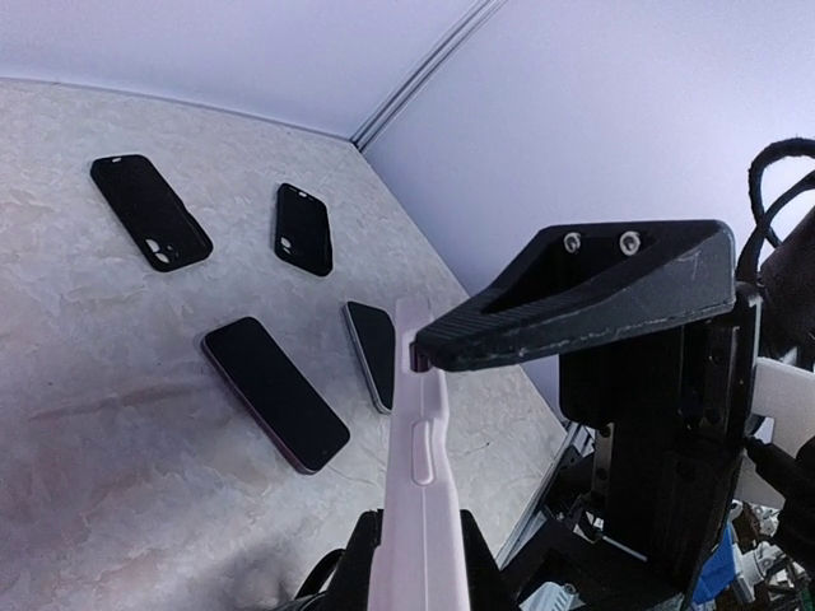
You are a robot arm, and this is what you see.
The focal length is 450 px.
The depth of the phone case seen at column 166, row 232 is 38.6 cm.
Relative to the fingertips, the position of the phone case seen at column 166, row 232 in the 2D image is higher.
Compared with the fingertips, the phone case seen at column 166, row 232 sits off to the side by 23.2 cm left.
